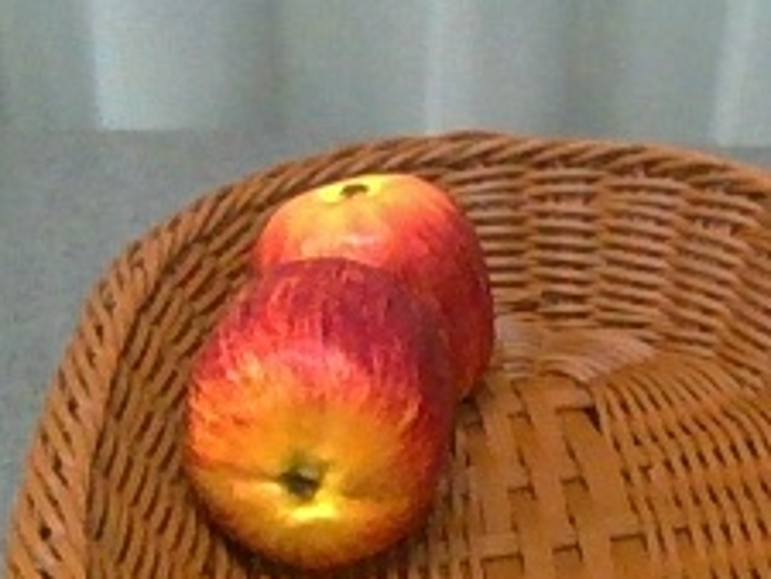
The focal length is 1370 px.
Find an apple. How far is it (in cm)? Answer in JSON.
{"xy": [316, 392], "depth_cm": 30.8}
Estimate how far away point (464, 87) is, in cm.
65.6
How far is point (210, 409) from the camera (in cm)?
31.7
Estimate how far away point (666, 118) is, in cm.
69.0
